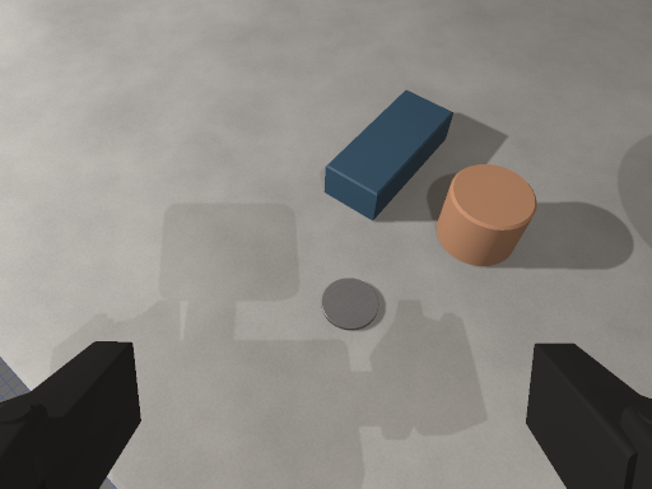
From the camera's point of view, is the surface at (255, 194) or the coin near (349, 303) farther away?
The surface at (255, 194).
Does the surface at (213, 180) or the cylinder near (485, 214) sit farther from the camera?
The surface at (213, 180).
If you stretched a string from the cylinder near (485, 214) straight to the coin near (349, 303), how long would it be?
62 millimeters.
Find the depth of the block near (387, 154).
221 millimeters.
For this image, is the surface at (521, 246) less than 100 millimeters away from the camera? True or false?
False.
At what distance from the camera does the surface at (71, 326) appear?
190 millimeters.
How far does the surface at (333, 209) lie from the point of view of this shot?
226 millimeters.
